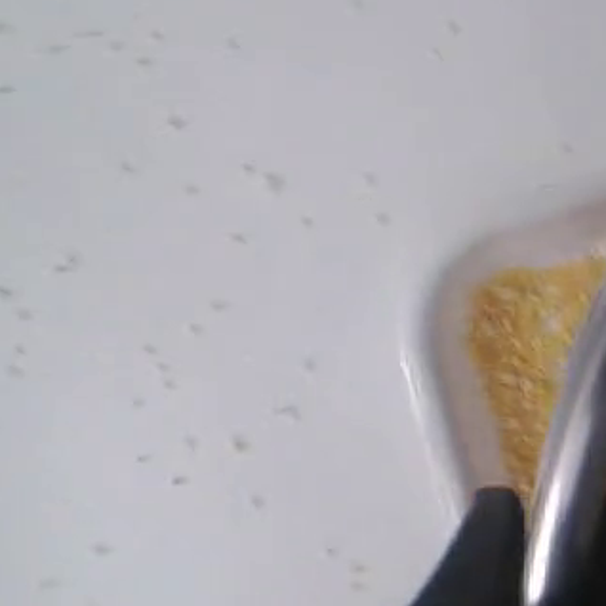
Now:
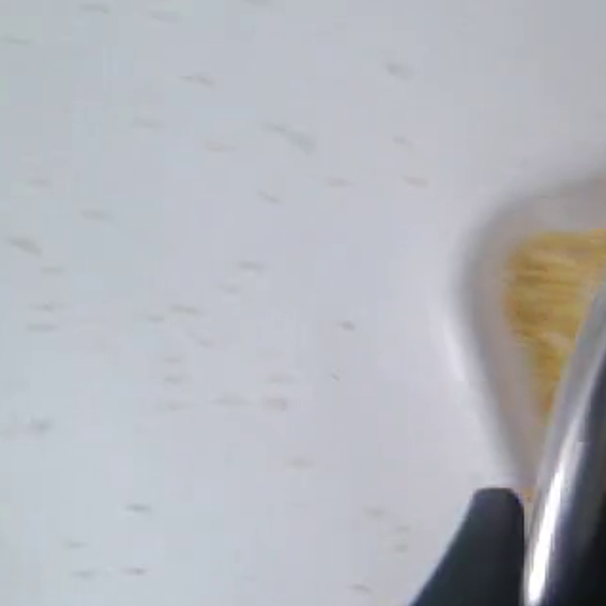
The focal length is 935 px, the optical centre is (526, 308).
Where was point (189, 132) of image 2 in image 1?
[152, 170]
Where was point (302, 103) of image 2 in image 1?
[264, 140]
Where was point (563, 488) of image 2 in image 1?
moved
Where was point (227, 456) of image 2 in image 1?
[190, 492]
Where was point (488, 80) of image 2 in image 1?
[452, 115]
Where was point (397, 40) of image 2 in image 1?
[360, 75]
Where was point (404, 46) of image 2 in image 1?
[368, 81]
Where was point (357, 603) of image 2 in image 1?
out of view
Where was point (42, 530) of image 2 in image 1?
[9, 564]
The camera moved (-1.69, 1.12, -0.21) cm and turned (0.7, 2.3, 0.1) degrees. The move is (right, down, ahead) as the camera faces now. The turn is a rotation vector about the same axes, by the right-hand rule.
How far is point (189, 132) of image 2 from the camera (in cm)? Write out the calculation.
In image 1: (152, 170)
Lens distortion: small
With the camera's turn undone = (152, 170) rotated by (-0.7, -2.3, -0.1) degrees = (108, 180)
Shift in x = 108 − 189 = -81 px
Pixels from centre = 108 − 526 = -418 px
Depth = (focal length × move right − pixels from centre × move ahead) ÷ shift = (935 × (-1.69) − (-418) × (-0.21)) ÷ (-81) = (-1580.15 − 87.78) ÷ (-81) = -1667.93 ÷ (-81) = 20.6 cm
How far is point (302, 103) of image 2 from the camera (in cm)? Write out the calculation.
In image 1: (264, 140)
Lens distortion: small
With the camera's turn undone = (264, 140) rotated by (-0.7, -2.3, -0.1) degrees = (223, 150)
Shift in x = 223 − 302 = -79 px
Pixels from centre = 223 − 526 = -303 px
Depth = (focal length × move right − pixels from centre × move ahead) ÷ shift = (935 × (-1.69) − (-303) × (-0.21)) ÷ (-79) = (-1580.15 − 63.63) ÷ (-79) = -1643.78 ÷ (-79) = 20.8 cm
